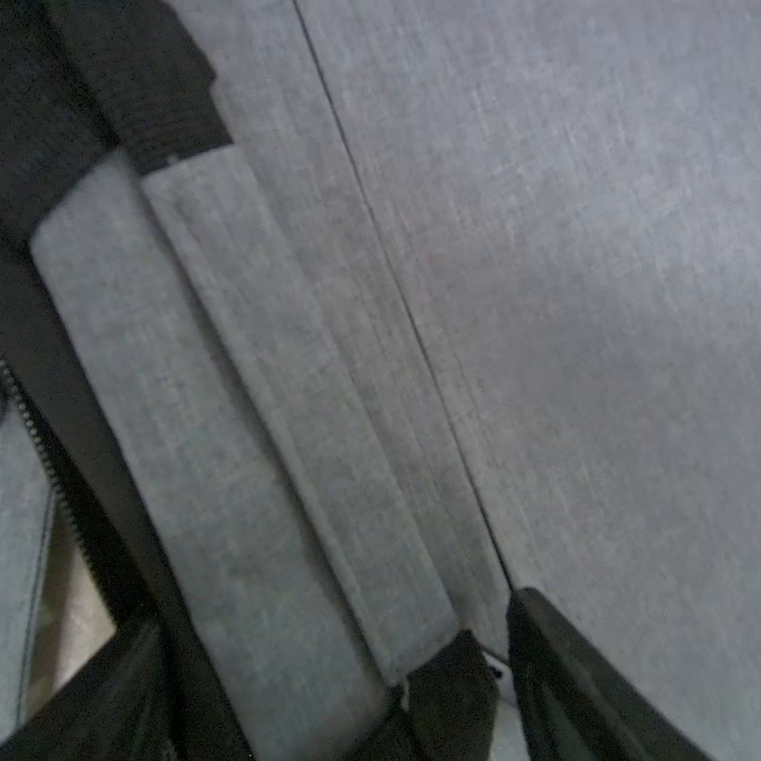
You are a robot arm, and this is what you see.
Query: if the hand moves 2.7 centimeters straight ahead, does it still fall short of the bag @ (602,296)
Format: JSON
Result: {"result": true}
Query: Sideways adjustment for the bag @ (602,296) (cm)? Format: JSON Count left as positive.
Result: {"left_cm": -7.5}
